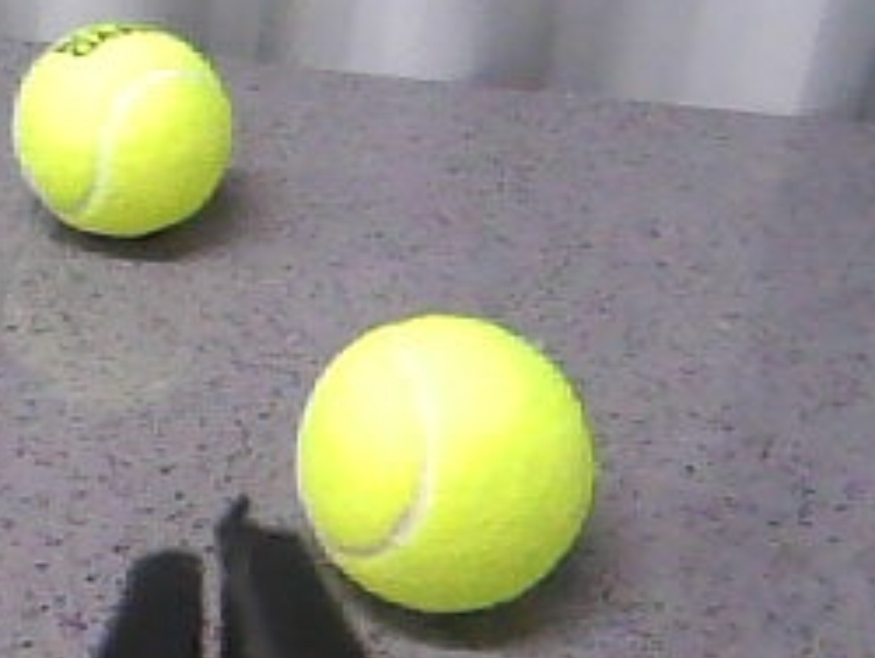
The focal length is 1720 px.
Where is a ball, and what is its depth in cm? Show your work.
Position in the image: (439, 439)
Opposite edges: (299, 463), (593, 463)
Size in pixels = 593 − 299 = 294 px
Physical size ≈ 6.5 cm
Depth = focal length × physical size / size in pixels = 1720 × 6.5 / 294 = 38.0 cm
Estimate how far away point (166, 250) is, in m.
0.542
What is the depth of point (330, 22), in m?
0.695
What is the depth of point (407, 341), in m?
0.389
